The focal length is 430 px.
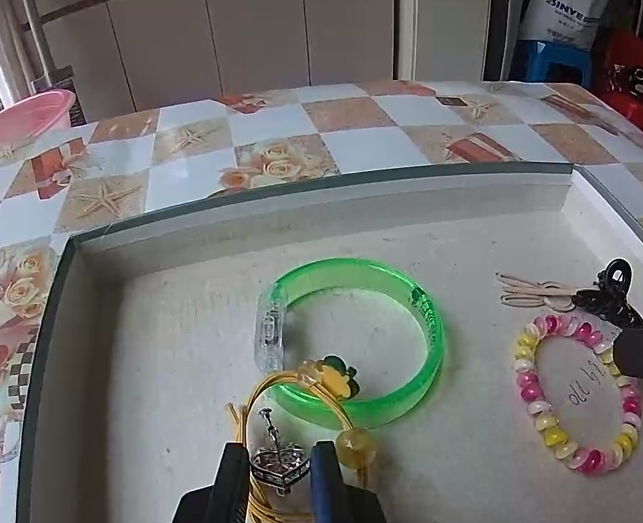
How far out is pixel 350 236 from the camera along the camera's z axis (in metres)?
0.224

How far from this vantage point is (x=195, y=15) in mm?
1128

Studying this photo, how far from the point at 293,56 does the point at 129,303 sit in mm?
1313

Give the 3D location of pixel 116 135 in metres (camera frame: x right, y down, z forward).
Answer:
(-0.179, -0.121, 0.347)

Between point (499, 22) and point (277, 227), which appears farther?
point (499, 22)

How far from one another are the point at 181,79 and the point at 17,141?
1032 millimetres

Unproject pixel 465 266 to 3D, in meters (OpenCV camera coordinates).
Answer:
(0.072, 0.001, 0.208)

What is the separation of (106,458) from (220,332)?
0.238 feet

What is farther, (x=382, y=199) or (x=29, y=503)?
(x=382, y=199)

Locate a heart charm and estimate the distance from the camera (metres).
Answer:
(278, 466), 0.124 metres

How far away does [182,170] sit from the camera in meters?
0.291

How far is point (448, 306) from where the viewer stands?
18.9cm

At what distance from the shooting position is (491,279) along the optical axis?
7.93 inches

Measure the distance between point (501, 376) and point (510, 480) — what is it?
44 millimetres

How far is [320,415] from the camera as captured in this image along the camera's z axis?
0.143 metres

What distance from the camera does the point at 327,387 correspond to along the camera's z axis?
0.138 meters

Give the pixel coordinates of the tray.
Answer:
(53, 314)

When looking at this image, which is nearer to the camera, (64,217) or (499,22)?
(64,217)

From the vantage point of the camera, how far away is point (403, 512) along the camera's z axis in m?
0.123

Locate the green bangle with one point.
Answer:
(357, 349)
